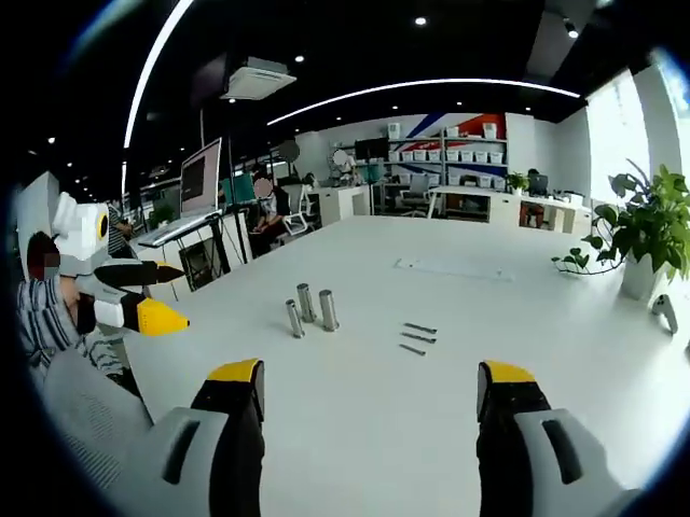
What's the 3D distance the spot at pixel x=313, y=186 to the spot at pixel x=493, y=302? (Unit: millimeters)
Somewhere around 4472 mm.
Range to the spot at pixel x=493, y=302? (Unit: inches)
It's 14.5 in away.
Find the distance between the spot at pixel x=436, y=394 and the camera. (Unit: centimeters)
Depth: 21.5 cm.
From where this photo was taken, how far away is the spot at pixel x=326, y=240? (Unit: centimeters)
Looks like 80.2 cm.
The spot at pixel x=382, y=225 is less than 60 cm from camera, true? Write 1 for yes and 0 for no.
0
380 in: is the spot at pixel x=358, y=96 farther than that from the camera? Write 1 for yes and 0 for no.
0
